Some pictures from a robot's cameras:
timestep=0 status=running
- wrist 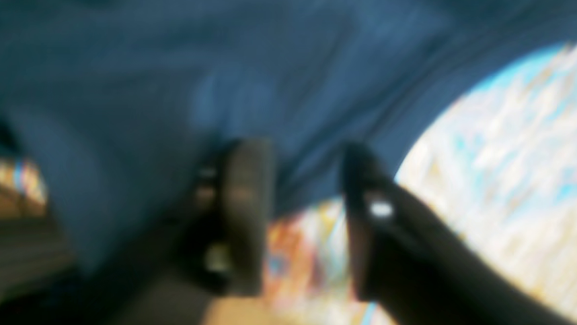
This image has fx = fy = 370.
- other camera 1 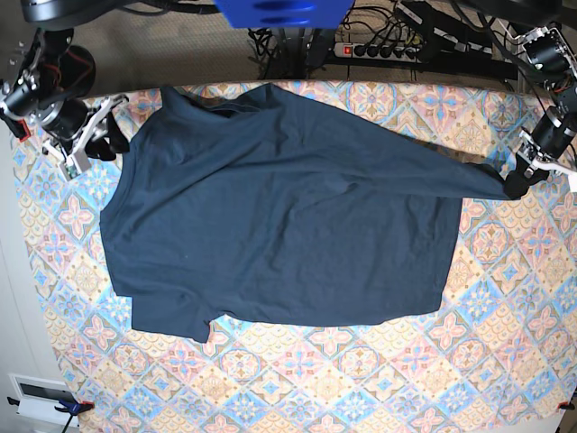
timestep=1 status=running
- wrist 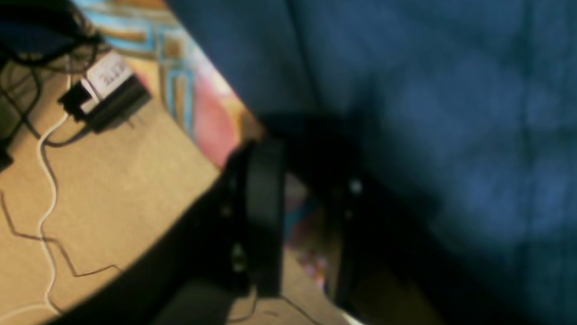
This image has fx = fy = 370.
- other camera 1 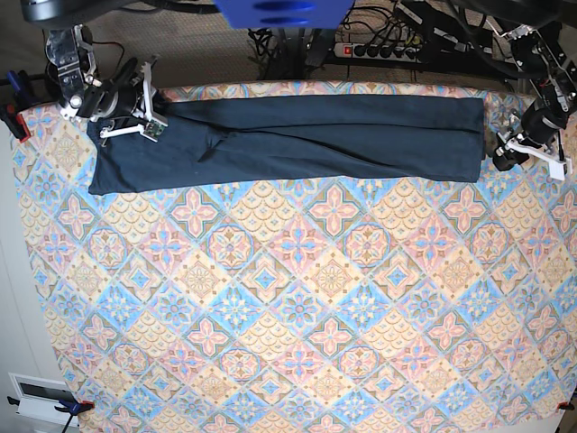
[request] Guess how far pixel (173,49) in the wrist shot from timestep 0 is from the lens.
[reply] About 209 mm.
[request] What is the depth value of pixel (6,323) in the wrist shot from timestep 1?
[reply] About 1065 mm.
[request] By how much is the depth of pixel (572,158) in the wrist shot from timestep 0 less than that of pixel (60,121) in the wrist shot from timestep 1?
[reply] 671 mm.
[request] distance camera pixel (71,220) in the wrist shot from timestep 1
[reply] About 963 mm.
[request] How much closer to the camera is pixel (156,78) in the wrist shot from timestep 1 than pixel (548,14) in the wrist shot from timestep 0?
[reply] 96 mm.
